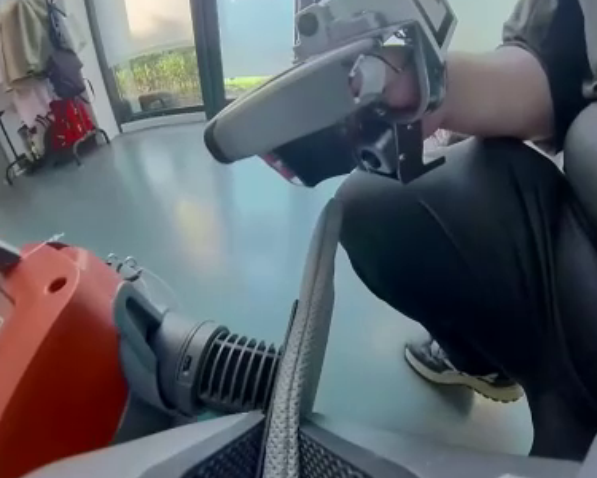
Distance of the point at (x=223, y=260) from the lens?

Around 74.1 centimeters.

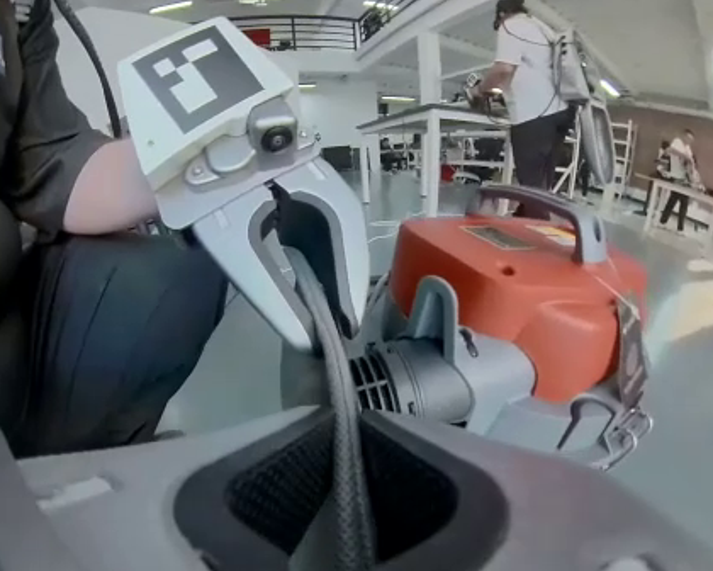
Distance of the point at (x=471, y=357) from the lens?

Around 13.5 centimeters.

